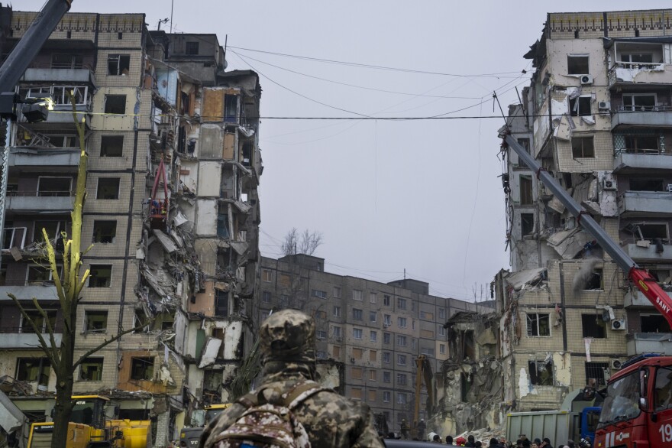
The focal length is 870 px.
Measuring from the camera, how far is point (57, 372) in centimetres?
2023

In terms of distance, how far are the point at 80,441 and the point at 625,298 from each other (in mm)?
33930

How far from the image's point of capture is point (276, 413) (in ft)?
11.4

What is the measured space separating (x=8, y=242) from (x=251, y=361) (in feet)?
56.3

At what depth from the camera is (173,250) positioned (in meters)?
54.9

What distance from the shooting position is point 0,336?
4866 cm

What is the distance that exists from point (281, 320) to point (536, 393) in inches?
1841

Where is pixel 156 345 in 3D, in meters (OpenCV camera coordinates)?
(-10.39, 7.04, 50.06)

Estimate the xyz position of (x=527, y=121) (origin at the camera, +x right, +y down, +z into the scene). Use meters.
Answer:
(14.03, -7.48, 63.53)

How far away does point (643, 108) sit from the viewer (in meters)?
52.0

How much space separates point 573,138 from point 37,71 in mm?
33264

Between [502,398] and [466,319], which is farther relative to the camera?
[466,319]

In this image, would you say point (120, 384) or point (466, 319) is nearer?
point (120, 384)

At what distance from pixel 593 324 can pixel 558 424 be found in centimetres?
1529

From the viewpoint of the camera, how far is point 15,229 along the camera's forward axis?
51688mm

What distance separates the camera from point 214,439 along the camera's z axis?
3.48 m

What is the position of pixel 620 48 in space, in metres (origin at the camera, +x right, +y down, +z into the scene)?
(17.65, -10.87, 53.75)

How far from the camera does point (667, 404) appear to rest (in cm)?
1214

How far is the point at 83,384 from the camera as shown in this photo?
48.7 metres

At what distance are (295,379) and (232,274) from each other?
58.1m
